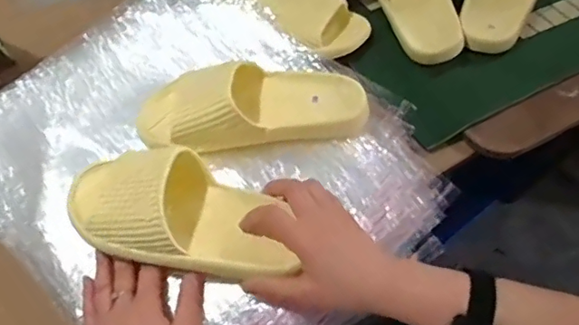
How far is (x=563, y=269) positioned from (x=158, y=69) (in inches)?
50.07

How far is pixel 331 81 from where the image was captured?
2.059ft

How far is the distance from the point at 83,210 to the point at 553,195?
149.5 centimetres

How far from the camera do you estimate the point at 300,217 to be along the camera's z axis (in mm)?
490

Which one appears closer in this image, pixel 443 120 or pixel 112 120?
pixel 112 120

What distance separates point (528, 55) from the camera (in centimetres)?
72.8

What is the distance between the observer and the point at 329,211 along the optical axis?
1.622 ft

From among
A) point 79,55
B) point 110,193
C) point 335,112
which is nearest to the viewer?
point 110,193

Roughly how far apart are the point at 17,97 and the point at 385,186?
436 mm

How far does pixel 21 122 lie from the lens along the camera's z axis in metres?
0.597

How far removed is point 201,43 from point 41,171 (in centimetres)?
24.7

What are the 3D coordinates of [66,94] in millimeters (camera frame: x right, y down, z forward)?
(-265, -81, 627)

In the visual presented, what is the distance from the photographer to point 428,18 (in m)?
0.718

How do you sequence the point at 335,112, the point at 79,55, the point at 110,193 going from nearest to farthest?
the point at 110,193
the point at 335,112
the point at 79,55

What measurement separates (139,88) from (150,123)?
0.081m

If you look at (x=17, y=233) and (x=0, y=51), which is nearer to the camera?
(x=17, y=233)

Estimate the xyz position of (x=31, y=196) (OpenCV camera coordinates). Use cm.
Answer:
(-27.3, 3.6, 56.0)

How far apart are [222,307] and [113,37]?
1.268 feet

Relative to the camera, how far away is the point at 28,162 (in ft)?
1.892

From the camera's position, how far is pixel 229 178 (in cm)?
56.2

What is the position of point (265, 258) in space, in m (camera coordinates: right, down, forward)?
(-0.022, 0.087, 0.484)

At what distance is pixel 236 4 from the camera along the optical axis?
2.326ft

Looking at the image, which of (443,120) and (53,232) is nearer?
(53,232)
